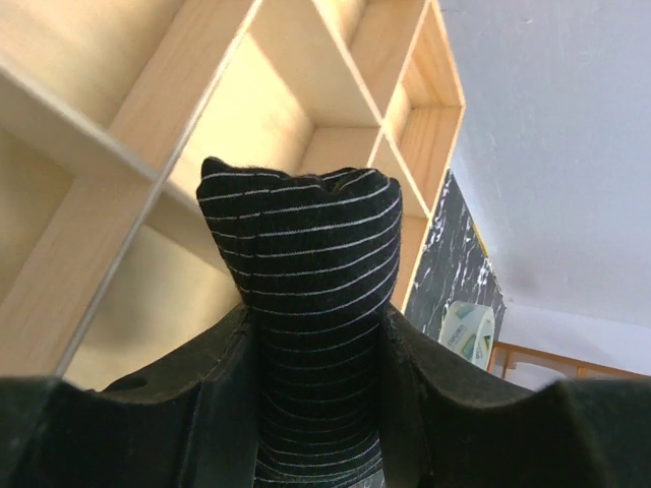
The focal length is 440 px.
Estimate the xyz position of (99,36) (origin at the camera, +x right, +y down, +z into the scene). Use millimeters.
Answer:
(-88, -81, 170)

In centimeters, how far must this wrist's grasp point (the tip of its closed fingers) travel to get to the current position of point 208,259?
9.4

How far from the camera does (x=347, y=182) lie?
111mm

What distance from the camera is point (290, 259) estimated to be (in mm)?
108

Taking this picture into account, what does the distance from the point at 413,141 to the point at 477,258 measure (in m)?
0.36

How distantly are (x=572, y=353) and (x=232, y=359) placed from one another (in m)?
0.93

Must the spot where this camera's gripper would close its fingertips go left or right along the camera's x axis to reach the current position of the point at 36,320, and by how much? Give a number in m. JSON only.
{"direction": "left", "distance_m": 0.089}

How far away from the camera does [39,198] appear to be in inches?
6.14

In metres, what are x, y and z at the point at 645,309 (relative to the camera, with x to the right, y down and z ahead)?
(0.544, 0.112, 0.738)

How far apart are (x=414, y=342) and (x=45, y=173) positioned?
142mm

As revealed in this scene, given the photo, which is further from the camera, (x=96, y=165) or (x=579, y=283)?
(x=579, y=283)

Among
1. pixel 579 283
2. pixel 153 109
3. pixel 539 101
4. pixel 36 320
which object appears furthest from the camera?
pixel 579 283

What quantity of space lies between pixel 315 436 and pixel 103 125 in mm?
143

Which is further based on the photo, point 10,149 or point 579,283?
point 579,283

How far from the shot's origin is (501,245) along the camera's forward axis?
27.24 inches

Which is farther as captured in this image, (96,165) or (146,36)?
(146,36)

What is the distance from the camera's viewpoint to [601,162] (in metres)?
0.43

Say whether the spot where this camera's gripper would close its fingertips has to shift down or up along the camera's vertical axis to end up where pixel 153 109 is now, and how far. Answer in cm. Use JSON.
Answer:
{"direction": "up", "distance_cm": 7.0}

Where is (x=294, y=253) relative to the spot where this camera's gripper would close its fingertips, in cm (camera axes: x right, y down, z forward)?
(-0.5, -1.7, -4.2)

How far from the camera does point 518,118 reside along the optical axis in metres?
0.42

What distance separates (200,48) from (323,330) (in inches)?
4.80

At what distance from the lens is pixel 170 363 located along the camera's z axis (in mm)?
85

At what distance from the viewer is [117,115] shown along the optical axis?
178mm

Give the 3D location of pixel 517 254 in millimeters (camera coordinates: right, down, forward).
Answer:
(308, 17, 704)

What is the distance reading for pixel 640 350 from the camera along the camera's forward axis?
31.72 inches

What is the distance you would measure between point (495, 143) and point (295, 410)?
42.0 centimetres

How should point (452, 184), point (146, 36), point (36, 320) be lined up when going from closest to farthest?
point (36, 320) < point (146, 36) < point (452, 184)
